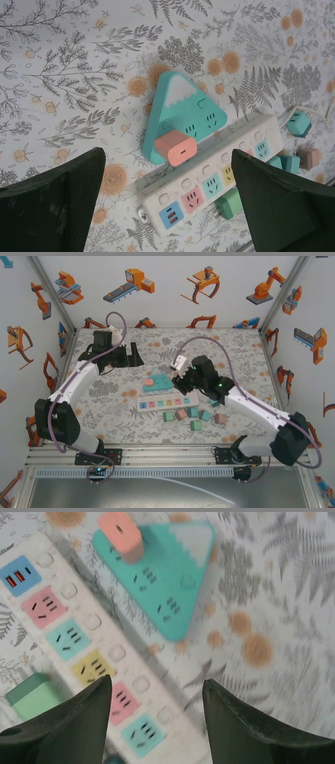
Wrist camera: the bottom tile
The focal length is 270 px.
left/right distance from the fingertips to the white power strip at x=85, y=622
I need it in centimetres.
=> Left 7.6 cm.
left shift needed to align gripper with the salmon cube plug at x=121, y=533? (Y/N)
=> Y.
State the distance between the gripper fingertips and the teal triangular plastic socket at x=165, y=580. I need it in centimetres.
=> 17.3 cm.
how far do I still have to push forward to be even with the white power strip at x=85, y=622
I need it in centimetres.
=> 12.2 cm.
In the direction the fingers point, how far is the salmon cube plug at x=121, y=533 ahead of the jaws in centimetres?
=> 16.5 cm.
